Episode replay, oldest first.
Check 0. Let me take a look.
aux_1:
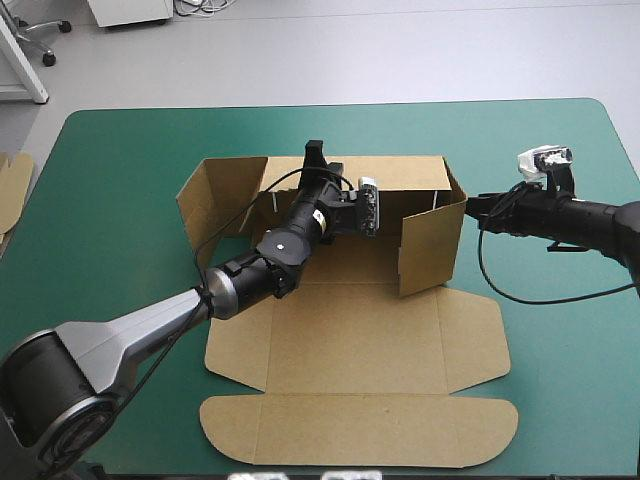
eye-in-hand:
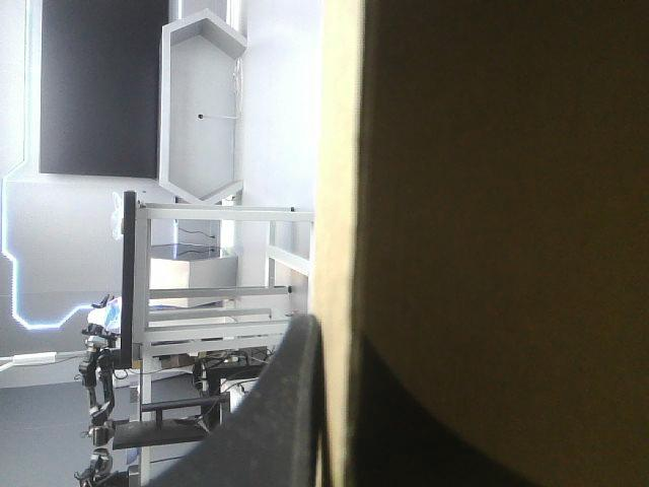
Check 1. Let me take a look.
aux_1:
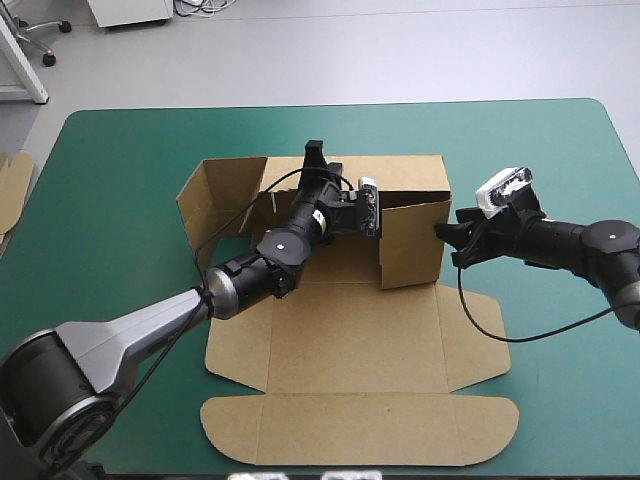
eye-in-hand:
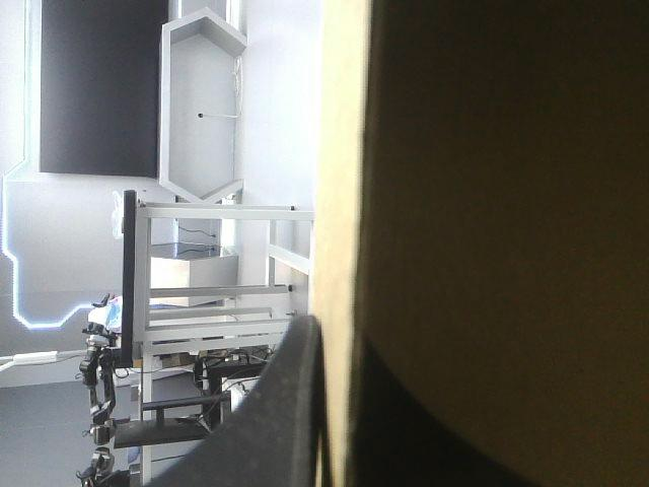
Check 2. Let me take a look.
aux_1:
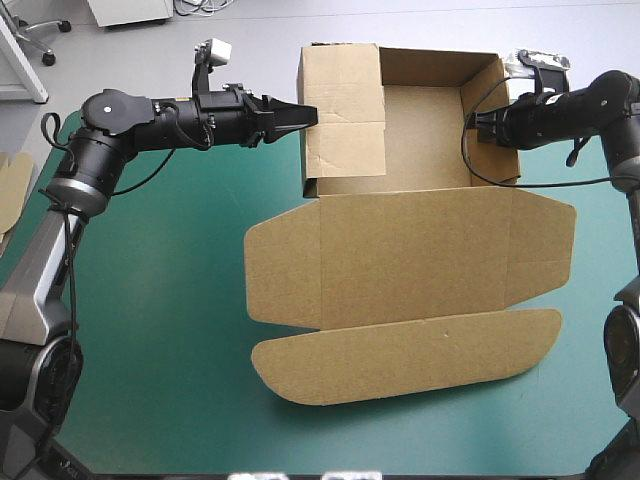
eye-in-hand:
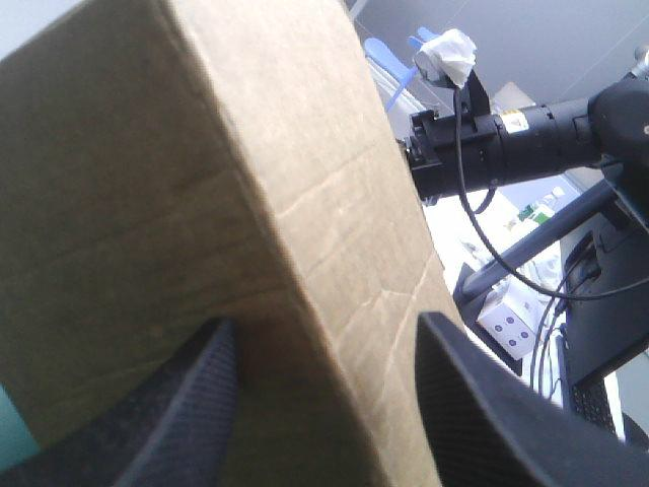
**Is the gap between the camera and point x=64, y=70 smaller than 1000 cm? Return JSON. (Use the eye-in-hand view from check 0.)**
{"estimate": true}

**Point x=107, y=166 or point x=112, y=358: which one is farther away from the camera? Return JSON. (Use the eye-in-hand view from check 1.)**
{"estimate": "point x=107, y=166"}

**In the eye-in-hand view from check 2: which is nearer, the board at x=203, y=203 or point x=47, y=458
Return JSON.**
{"estimate": "point x=47, y=458"}

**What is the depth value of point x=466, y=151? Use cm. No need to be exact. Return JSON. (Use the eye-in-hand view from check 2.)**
{"estimate_cm": 48}

